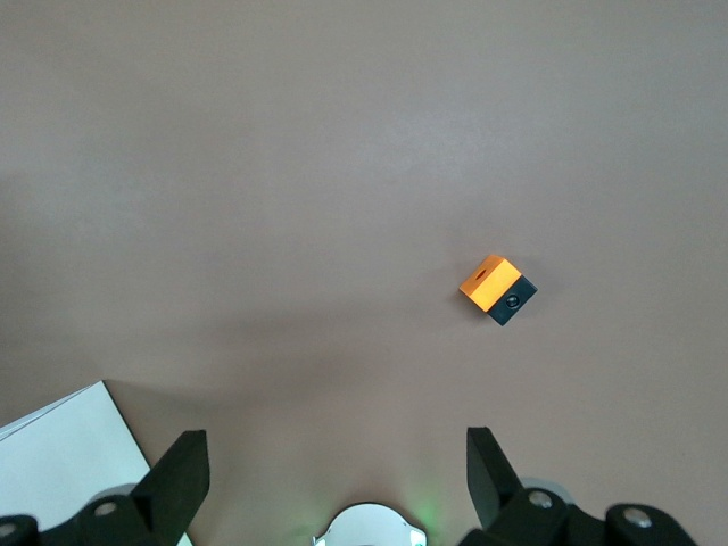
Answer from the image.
[INFO] the spot at pixel (697, 117) depth (from camera): 63.2 centimetres
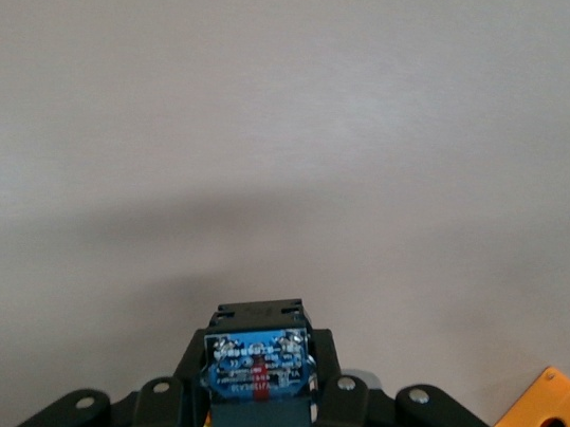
[INFO] the spot at pixel (409, 87) depth (from camera): 27.7 centimetres
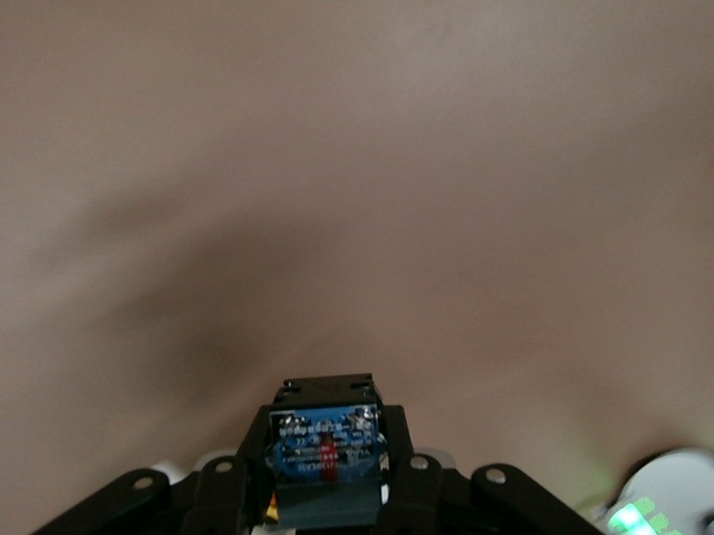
[INFO] the spot at pixel (54, 376) depth (from camera): 51.6 centimetres
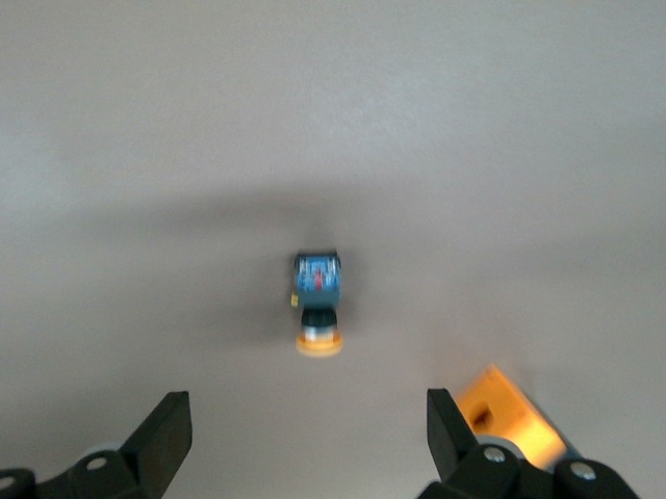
[INFO] the spot at pixel (176, 467) depth (from camera): 13.7 centimetres
